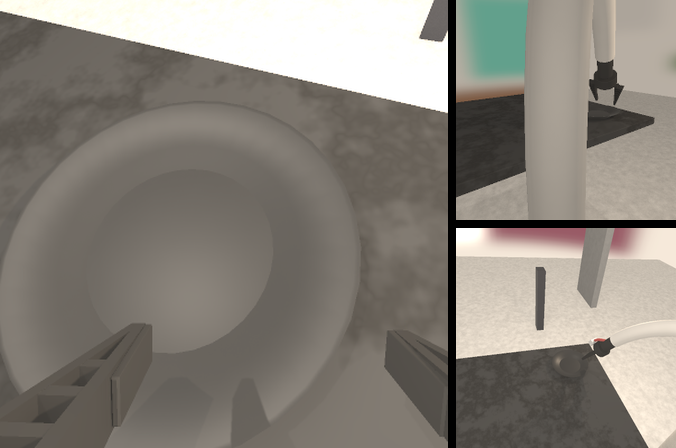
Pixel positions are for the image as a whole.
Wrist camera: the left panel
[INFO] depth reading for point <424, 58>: 1242 millimetres.
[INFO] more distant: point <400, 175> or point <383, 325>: Point <400, 175>.
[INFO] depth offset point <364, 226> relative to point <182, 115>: -37 millimetres.
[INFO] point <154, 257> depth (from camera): 195 millimetres.
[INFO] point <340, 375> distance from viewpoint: 154 millimetres.
